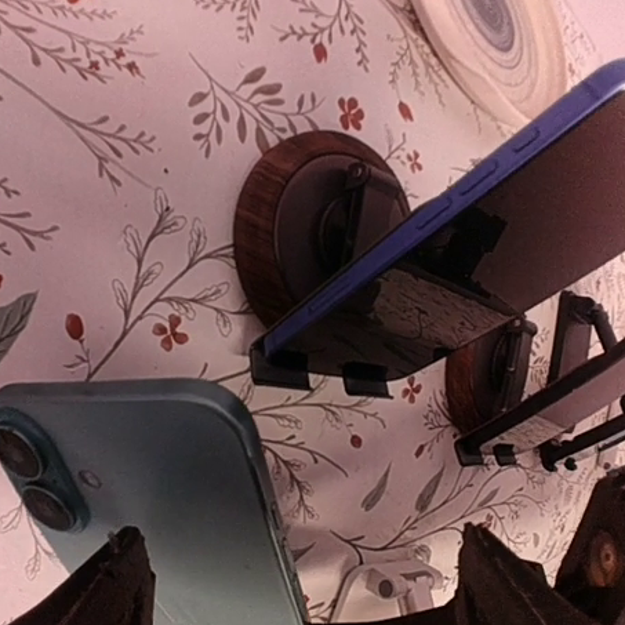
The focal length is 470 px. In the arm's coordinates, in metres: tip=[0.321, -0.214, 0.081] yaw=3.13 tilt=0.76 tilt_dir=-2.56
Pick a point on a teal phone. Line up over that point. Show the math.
Teal phone: pixel (142, 475)
Where the gripper would land: (298, 549)
Offset right in the picture: about -0.028 m
Offset up in the picture: about 0.020 m
Picture right, in the arm's axes = (cos(yaw), sin(yaw)) = (cos(3.13), sin(3.13)) = (-1.000, 0.012)
Picture up, in the arm's axes = (-sin(yaw), cos(yaw)) = (-0.012, -1.000)
Move = offset right * picture right + offset up * picture up = -0.028 * (-1.000, 0.012) + 0.020 * (-0.012, -1.000) = (0.028, -0.020) m
Target = tip + move = (0.321, -0.214) + (0.028, -0.020) = (0.349, -0.234) m
Length of the move = sqrt(0.028^2 + (-0.020)^2) = 0.034 m
Lined up to begin with (within 0.02 m)? 0.034 >= 0.02, so no
